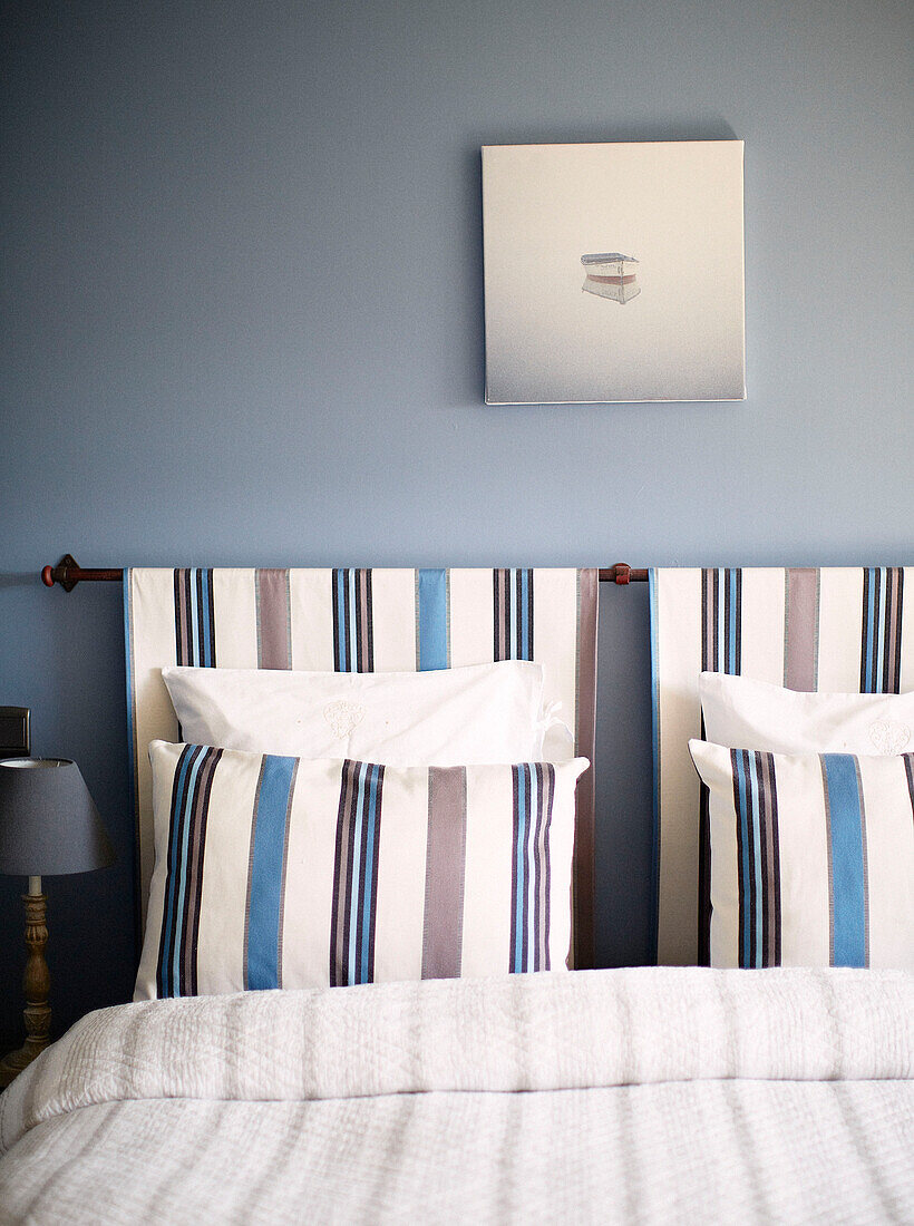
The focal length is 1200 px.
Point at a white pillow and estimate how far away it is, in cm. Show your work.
Location: (372, 714)
Endpoints: (177, 708), (567, 730)
Apparent size = √((567 - 177)² + (730 - 708)²) = 391 px
Physical size ≈ 55.0 cm
Depth = focal length × physical size / apparent size = 1200 × 55.0 / 391 = 168.8 cm
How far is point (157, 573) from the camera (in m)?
1.780
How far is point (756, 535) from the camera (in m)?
1.820
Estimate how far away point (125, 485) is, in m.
1.848
